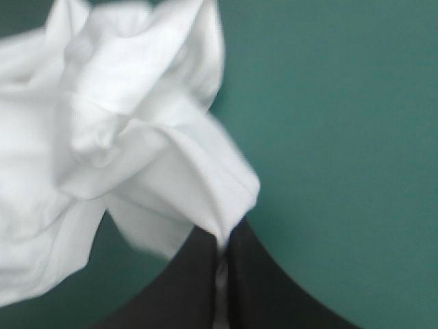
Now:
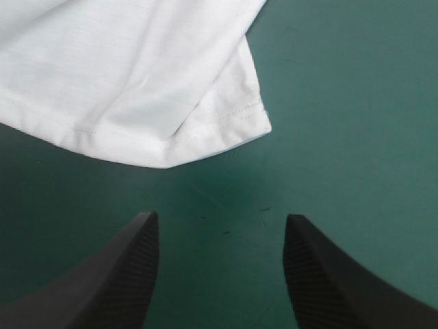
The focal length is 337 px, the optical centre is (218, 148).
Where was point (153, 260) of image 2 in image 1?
on the gripper
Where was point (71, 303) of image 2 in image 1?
on the gripper
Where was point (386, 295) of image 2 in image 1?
on the gripper
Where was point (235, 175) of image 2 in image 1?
out of view
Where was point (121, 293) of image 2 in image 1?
on the gripper
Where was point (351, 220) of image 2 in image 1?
out of view
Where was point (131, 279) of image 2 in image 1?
on the gripper
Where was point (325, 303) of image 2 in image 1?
on the gripper
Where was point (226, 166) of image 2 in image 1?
out of view
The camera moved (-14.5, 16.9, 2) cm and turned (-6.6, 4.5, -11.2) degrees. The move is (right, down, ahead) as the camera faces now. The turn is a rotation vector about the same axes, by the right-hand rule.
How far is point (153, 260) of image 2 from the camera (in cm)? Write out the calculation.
In image 1: it moves with the camera, so can't triangulate
Depth by eye ~ 11.3 cm
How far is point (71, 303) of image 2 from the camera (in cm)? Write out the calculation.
In image 1: it moves with the camera, so can't triangulate
Depth by eye ~ 6.7 cm
